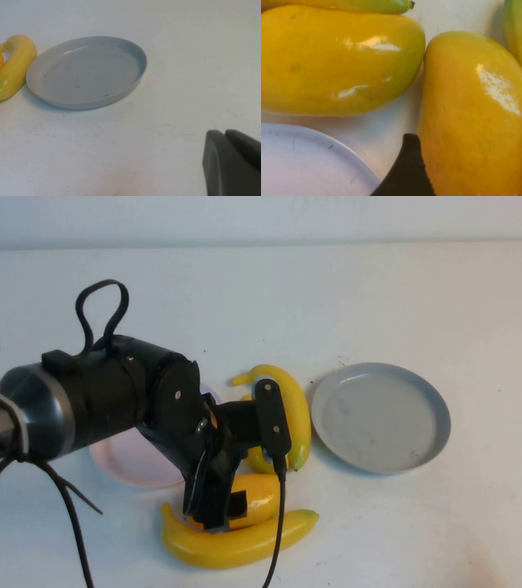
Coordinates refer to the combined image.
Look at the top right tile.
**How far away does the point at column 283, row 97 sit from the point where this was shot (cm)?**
About 14.1 centimetres.

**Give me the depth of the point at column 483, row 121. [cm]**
About 12.4 centimetres.

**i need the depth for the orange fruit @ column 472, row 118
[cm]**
About 12.5 centimetres.

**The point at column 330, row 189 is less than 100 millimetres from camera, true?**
Nope.

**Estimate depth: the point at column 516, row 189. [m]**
About 0.126 metres.

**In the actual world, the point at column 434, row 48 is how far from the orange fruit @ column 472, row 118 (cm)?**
About 4.5 centimetres.

